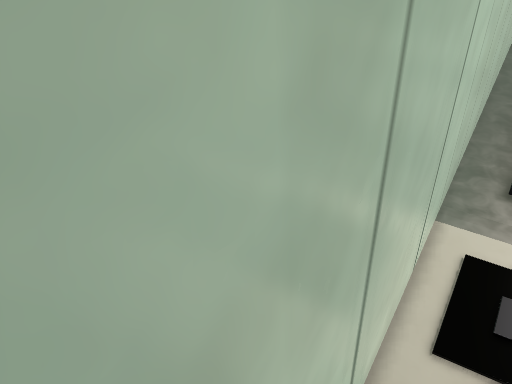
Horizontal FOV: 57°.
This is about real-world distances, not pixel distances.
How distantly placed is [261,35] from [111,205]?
0.087 m

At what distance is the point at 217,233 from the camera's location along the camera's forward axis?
19.3cm

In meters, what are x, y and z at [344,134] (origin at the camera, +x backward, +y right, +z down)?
(-0.304, 0.057, -0.037)

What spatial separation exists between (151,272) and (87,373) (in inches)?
1.41

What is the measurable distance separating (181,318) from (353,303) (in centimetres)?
36.6

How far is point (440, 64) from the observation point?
550mm

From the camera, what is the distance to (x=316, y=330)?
40.2 centimetres

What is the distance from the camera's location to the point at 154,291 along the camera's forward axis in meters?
0.165

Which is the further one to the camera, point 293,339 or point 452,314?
point 452,314

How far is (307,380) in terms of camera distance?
1.413 feet

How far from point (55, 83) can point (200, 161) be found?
0.067 metres

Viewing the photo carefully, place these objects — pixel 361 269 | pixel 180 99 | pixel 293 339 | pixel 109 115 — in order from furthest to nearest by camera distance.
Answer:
pixel 361 269 → pixel 293 339 → pixel 180 99 → pixel 109 115

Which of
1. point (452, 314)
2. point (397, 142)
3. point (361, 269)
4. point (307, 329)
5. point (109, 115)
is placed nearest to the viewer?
point (109, 115)

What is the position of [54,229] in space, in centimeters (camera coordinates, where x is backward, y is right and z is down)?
(-11.7, -5.0, 0.9)

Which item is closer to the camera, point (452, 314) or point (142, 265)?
point (142, 265)

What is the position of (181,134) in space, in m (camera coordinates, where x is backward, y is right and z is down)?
(-0.151, -0.024, -0.018)

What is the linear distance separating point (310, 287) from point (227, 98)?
208 mm

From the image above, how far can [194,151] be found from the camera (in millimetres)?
161

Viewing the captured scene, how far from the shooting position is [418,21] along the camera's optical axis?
0.390 meters

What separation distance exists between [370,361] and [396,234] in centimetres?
31.6

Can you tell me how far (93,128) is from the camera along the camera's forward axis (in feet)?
0.389

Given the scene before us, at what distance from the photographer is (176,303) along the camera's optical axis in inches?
7.12

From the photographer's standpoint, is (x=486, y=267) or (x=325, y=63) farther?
(x=486, y=267)
